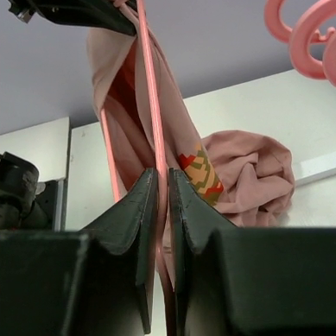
How far the fingers are from the t-shirt at [253, 173]? 14.5 inches.
